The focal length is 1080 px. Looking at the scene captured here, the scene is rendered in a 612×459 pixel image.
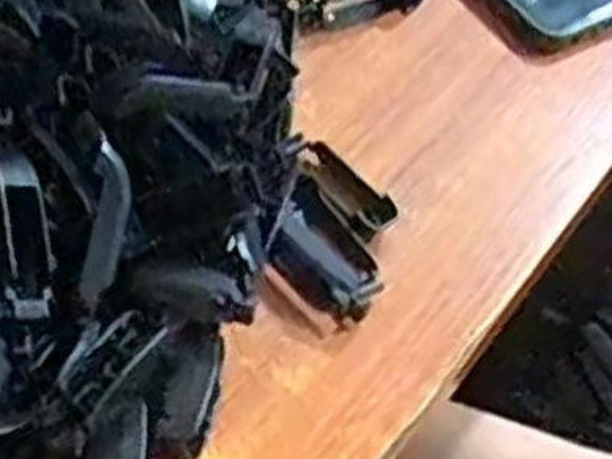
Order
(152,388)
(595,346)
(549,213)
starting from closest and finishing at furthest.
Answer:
(152,388) → (549,213) → (595,346)

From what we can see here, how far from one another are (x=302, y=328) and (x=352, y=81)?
0.126m

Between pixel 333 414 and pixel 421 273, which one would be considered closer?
pixel 333 414

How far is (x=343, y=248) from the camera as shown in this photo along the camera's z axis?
39.0cm

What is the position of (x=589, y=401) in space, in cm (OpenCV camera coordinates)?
(20.9, 12.7, 79.2)

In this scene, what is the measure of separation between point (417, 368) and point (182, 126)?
0.379ft

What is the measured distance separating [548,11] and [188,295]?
234mm

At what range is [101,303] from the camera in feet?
1.102

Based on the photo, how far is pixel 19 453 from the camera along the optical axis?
0.318 m

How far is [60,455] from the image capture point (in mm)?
322

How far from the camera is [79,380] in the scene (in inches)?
12.96

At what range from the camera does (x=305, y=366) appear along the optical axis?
36.9 centimetres

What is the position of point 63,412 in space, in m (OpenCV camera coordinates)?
(-0.074, 0.056, 0.325)

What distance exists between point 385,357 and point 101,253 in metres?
0.106

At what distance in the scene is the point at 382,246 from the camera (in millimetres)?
403

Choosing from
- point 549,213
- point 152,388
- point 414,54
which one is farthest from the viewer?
point 414,54

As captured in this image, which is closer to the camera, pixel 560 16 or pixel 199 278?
pixel 199 278

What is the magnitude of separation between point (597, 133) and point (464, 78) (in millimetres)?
60

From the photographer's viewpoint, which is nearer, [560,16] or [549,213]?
[549,213]

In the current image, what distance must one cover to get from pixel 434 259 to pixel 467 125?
72mm

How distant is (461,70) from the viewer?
1.530ft

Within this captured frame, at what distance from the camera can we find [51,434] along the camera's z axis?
322 millimetres

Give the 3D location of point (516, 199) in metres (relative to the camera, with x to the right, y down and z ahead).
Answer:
(0.083, -0.012, 0.426)
